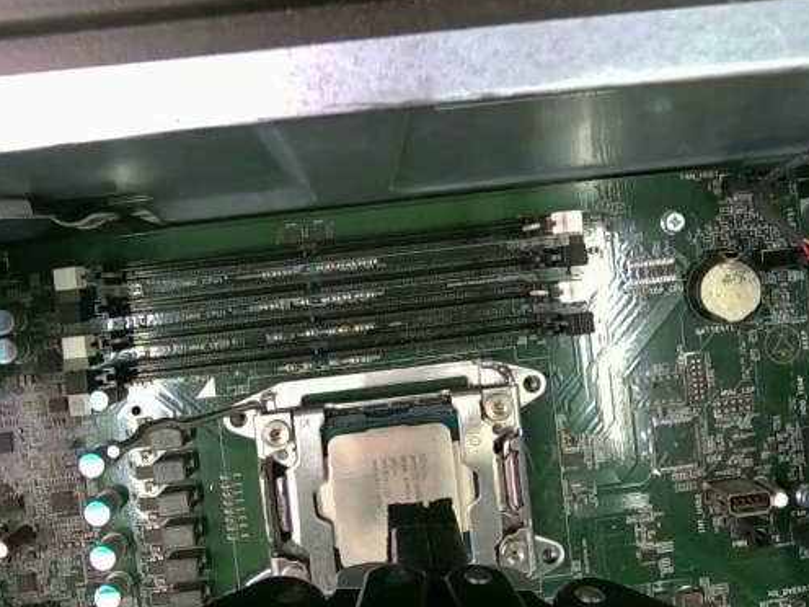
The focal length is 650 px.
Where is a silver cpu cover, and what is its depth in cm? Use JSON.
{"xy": [331, 482], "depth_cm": 19.9}
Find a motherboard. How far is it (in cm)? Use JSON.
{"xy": [154, 421], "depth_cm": 20.3}
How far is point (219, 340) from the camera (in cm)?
20.4
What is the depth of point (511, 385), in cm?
20.3
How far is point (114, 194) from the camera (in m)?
0.164
